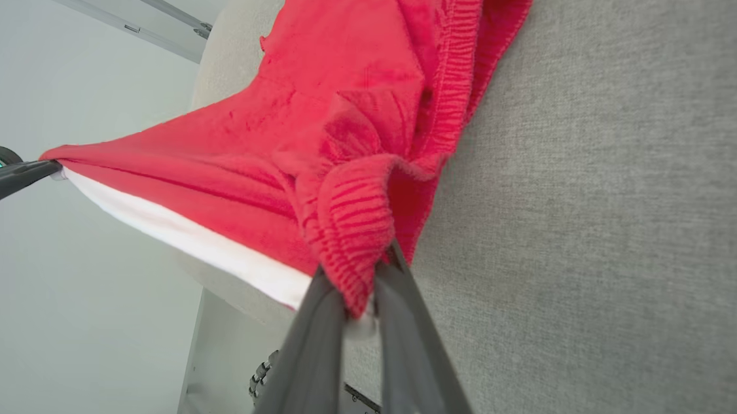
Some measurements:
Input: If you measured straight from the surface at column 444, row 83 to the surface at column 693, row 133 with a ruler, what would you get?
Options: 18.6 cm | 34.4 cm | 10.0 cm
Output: 10.0 cm
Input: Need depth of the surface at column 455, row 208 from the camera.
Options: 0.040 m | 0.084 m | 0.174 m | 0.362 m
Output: 0.174 m
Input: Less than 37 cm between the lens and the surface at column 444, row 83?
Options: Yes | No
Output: Yes
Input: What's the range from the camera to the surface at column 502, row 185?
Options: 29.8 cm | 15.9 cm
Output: 15.9 cm
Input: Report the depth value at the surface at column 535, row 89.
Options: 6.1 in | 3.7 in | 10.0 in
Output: 6.1 in
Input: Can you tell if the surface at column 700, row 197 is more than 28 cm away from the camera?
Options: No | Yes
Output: No
